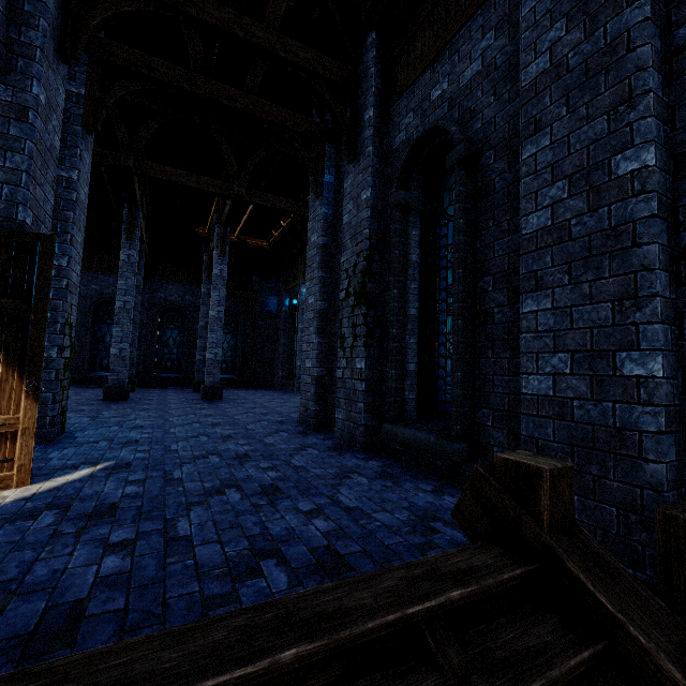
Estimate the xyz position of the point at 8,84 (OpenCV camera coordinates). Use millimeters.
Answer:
(-3717, -2873, 3807)

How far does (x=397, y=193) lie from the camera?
514 centimetres

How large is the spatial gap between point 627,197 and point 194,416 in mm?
9023

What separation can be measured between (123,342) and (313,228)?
8.11m

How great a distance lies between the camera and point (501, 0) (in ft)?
13.2

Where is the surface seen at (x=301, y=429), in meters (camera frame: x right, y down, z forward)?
(-0.90, 1.87, 7.45)

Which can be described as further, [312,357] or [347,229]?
[312,357]

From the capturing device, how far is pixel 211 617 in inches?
58.0

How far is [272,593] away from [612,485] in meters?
2.44

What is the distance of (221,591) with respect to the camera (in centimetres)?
202

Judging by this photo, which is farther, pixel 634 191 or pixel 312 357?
pixel 312 357

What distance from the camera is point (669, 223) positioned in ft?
8.13

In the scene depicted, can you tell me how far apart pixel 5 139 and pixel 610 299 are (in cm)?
614

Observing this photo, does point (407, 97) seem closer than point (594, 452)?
No

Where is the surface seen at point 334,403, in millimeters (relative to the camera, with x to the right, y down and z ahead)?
(-168, 1267, 7176)

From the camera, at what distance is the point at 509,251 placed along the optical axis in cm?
370

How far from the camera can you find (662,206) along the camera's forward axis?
2.44 metres

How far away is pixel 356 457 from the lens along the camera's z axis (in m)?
5.24

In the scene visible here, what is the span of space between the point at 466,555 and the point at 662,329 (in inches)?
79.1

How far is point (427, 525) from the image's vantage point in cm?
298

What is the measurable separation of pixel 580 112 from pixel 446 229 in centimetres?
240

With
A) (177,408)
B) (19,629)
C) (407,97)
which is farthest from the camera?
(177,408)

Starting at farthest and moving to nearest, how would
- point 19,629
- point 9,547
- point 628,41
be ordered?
point 628,41
point 9,547
point 19,629
